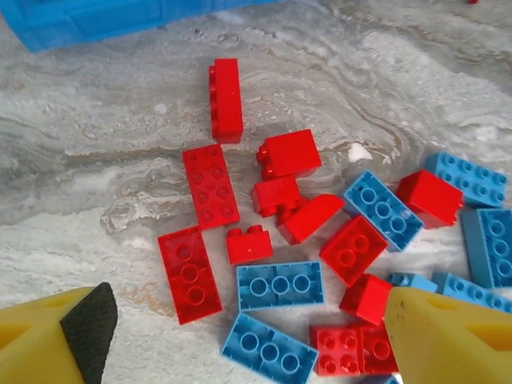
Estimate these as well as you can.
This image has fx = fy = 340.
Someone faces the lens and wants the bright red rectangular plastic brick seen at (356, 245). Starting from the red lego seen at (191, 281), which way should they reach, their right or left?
left
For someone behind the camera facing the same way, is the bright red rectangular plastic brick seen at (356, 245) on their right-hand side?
yes
